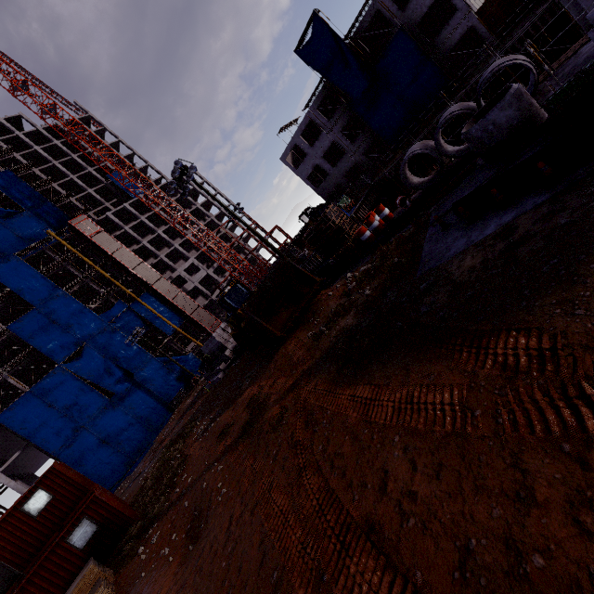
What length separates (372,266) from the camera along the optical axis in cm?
1181

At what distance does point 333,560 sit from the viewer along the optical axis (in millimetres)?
3963

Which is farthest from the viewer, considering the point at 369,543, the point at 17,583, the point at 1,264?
the point at 1,264

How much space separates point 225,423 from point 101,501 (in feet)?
25.1

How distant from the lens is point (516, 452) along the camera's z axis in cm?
310

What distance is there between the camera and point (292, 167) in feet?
142

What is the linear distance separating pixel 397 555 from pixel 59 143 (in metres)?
82.6

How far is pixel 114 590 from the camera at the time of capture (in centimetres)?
972

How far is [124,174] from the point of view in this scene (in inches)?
1855

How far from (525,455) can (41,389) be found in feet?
165

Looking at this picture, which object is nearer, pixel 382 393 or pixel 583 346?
pixel 583 346

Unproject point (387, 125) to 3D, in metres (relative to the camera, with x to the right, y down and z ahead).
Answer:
(10.19, -19.28, 33.44)

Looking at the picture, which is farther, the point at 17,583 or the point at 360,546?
the point at 17,583

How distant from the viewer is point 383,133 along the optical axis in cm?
3406

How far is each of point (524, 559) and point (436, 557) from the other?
35.0 inches

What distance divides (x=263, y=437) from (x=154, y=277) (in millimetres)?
48617

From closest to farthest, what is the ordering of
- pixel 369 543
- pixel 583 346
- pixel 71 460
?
pixel 583 346, pixel 369 543, pixel 71 460

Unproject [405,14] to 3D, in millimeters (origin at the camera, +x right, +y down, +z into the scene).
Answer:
(10364, -27090, 28469)

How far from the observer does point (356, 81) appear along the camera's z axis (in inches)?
1246

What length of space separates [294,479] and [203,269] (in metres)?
57.6

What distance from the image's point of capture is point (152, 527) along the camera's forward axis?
11.9 meters

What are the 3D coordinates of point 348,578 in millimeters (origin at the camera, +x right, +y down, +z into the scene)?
(620, 3392, 3576)

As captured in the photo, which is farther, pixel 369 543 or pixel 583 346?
pixel 369 543
